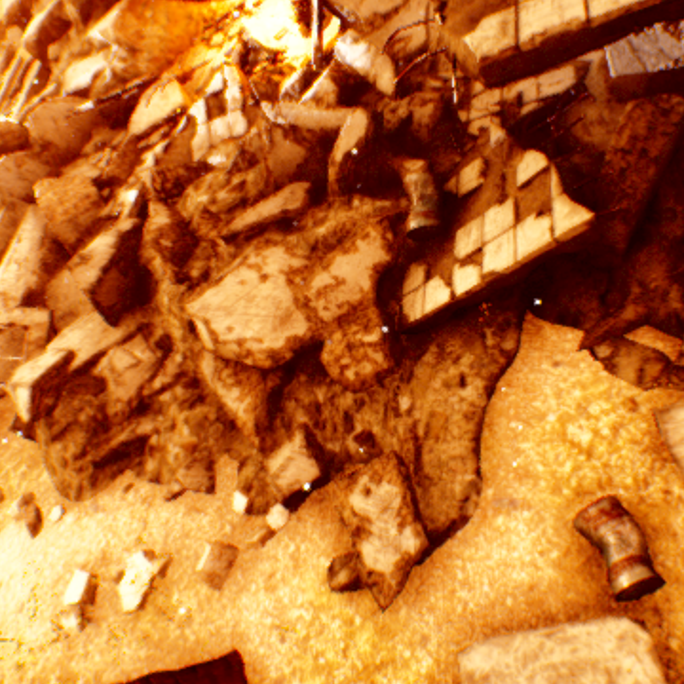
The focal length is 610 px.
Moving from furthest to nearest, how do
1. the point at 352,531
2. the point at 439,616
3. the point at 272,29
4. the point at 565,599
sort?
1. the point at 272,29
2. the point at 352,531
3. the point at 439,616
4. the point at 565,599

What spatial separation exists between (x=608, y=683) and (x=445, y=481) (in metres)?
2.62

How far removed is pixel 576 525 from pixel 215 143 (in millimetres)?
10838

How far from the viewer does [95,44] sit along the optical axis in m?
17.7

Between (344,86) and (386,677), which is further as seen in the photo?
(344,86)

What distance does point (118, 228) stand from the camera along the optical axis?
38.0ft

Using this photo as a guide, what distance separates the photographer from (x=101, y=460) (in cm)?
1038

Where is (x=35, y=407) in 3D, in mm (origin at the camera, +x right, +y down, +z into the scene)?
(-4878, 1012, 10319)

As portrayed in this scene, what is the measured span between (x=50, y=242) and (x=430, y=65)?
10.1 m

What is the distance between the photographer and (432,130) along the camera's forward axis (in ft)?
31.6

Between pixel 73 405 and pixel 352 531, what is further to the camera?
pixel 73 405

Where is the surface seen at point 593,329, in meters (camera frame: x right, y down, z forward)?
(3.25, -0.17, 7.56)

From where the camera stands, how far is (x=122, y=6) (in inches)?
676

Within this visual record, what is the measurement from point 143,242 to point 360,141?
505cm

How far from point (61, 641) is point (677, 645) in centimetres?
828

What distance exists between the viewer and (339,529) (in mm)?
7832

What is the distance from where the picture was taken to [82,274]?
35.6 ft

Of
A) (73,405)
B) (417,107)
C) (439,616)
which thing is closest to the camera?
(439,616)

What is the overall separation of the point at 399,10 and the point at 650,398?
8632mm

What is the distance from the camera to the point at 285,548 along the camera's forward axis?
811 centimetres

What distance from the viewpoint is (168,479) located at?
32.0 ft

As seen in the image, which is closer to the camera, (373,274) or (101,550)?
(373,274)

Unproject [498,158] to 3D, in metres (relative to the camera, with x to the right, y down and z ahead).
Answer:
(2.13, -2.49, 7.91)
